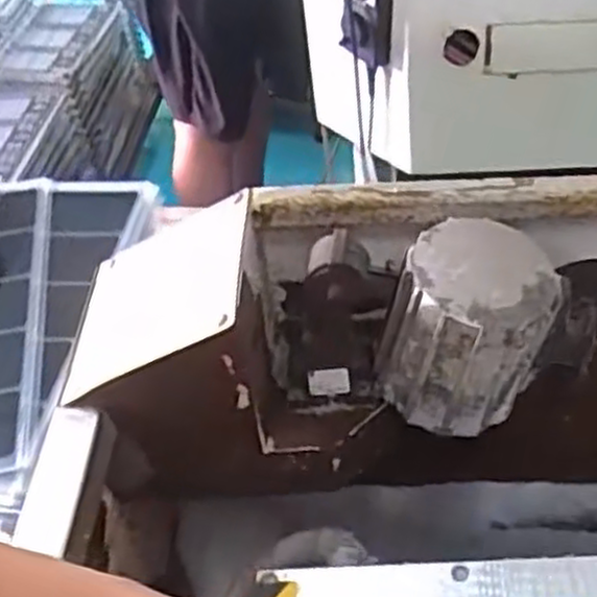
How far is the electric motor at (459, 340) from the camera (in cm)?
52.0
